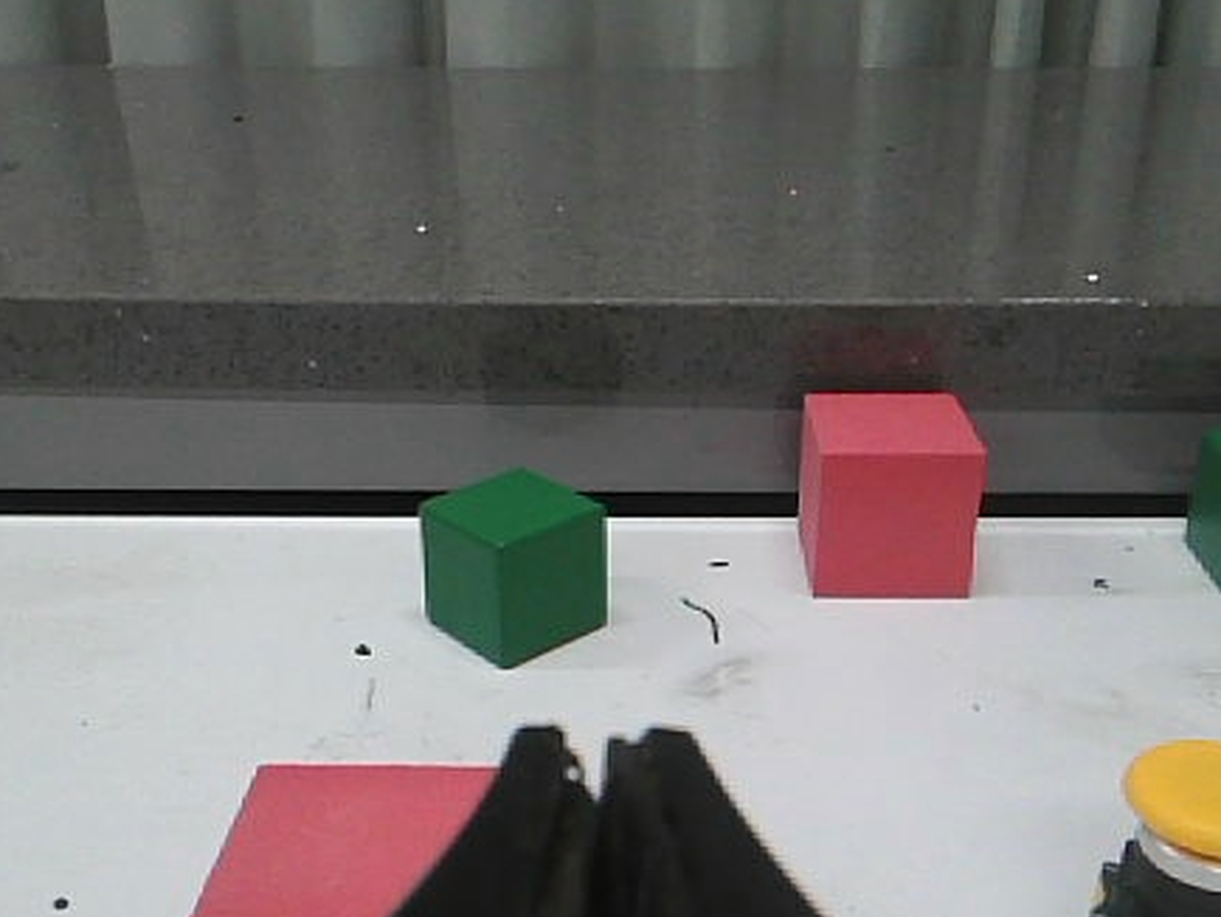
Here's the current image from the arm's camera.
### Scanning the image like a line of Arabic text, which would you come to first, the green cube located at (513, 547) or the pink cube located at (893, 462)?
the pink cube

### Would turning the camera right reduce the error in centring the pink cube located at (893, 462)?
yes

